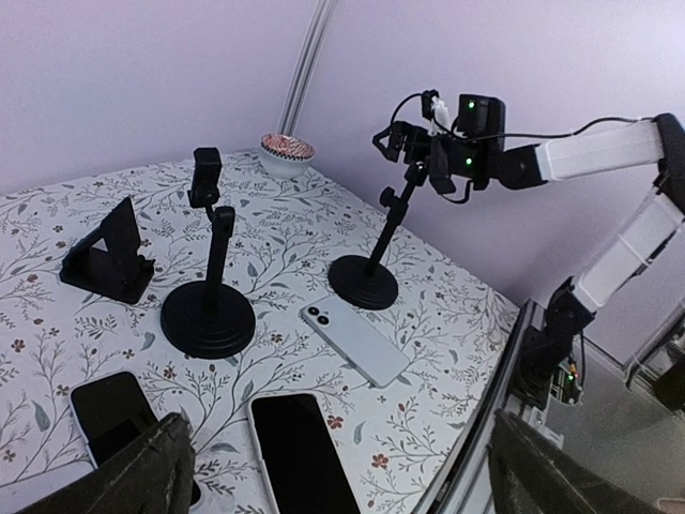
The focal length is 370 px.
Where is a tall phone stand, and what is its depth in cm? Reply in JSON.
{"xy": [208, 316], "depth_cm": 38.6}
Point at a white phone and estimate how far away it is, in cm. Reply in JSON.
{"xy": [336, 321], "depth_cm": 47.1}
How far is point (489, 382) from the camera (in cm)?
46.9
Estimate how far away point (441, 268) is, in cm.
69.1
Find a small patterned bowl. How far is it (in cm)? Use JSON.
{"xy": [286, 155], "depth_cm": 70.4}
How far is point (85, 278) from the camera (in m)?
0.37
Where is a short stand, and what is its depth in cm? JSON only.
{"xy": [89, 267], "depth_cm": 38.6}
